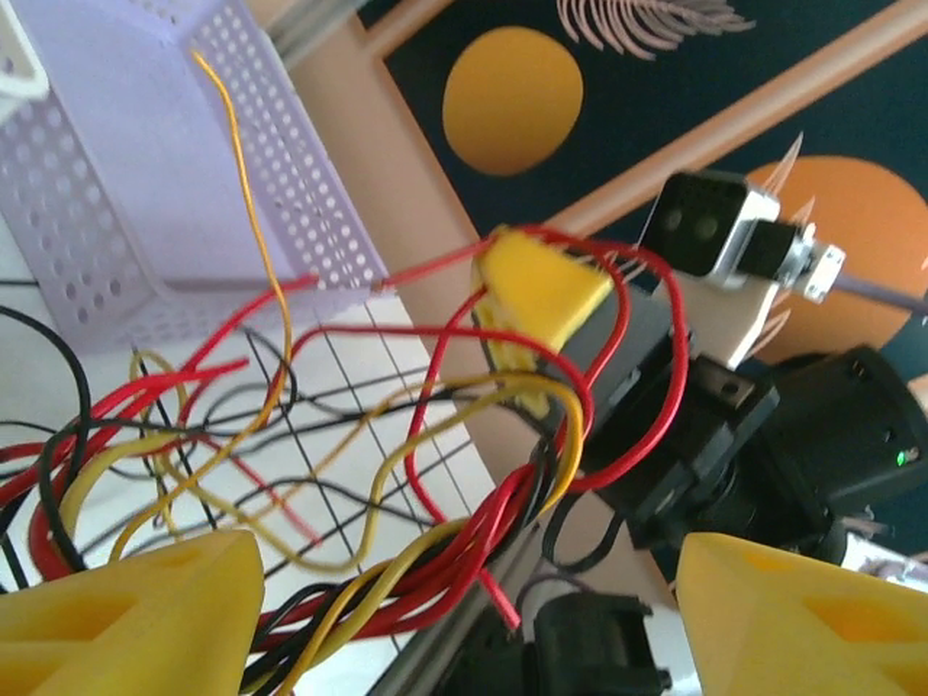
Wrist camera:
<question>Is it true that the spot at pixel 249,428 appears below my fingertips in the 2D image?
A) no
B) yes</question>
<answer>A</answer>
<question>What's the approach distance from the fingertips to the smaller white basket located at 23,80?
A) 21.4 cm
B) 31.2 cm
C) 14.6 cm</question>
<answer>A</answer>
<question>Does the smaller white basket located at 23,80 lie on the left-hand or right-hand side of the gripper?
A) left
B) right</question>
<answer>A</answer>
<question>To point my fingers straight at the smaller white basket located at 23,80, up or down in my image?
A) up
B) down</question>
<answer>A</answer>
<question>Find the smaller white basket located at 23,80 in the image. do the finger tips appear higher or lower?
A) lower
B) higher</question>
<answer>A</answer>
